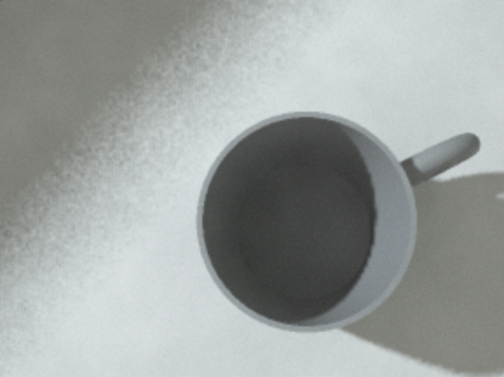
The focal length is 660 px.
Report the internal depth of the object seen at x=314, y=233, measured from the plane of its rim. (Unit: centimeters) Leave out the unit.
7.2

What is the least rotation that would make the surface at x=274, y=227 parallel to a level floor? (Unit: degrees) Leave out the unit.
0

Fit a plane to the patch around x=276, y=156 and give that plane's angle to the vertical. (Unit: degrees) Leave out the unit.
8

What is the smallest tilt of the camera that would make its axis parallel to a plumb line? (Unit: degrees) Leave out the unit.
8

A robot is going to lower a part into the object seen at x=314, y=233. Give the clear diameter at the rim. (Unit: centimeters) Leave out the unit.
7.7

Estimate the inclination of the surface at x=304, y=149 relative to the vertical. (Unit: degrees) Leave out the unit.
8

